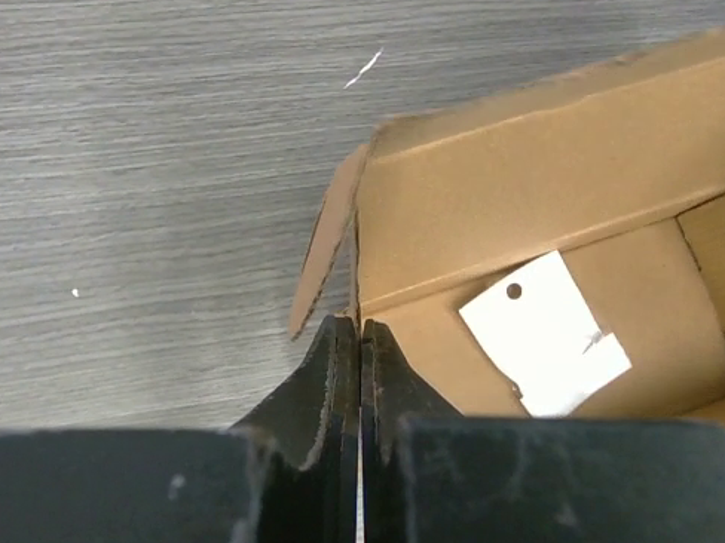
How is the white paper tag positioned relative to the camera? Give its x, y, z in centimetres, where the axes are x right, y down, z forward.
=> 7.1, 2.6, 25.6
